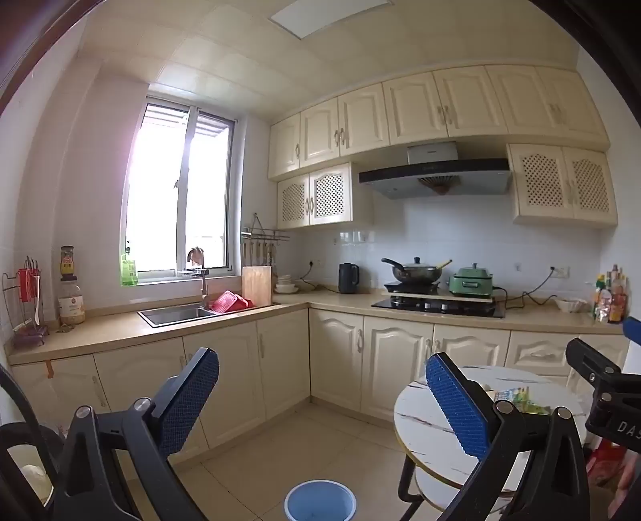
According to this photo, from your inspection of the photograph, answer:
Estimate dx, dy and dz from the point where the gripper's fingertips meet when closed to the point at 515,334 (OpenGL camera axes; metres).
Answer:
(0.967, -0.229, -0.869)

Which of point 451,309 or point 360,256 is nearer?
point 451,309

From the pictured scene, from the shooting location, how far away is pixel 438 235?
1714mm

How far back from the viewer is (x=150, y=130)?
4.439 ft

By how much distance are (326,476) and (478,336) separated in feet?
3.47

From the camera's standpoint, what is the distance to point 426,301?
1.38 meters

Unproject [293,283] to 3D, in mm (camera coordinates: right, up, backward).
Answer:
(-260, -18, -2271)

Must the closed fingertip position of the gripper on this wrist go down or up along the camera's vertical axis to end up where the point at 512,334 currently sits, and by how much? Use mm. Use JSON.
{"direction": "down", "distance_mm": 232}

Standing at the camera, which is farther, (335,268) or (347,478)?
(335,268)

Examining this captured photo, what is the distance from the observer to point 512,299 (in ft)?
4.55

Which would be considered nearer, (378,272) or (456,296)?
(456,296)

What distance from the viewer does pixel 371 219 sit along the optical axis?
6.581 feet

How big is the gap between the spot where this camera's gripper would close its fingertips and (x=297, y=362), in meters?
1.65

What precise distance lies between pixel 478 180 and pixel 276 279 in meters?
1.72

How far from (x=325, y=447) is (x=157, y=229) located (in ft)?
5.87

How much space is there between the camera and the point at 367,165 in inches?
70.38

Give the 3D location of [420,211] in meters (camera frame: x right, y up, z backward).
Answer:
(0.735, 0.533, -1.777)

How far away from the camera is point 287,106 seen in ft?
6.06

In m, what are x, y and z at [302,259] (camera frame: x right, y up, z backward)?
(-0.201, 0.220, -2.465)

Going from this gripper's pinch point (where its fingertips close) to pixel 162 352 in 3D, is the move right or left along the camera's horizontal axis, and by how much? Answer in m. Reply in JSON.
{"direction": "left", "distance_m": 0.701}

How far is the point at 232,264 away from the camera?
1.99 meters

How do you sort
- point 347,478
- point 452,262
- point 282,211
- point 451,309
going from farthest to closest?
point 282,211 → point 452,262 → point 451,309 → point 347,478

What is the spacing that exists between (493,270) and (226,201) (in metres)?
2.14

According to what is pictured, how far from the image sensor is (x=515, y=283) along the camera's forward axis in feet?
4.55

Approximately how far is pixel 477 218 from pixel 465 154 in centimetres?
46.1

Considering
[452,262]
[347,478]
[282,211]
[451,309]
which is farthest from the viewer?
[282,211]

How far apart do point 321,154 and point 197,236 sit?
1128 mm
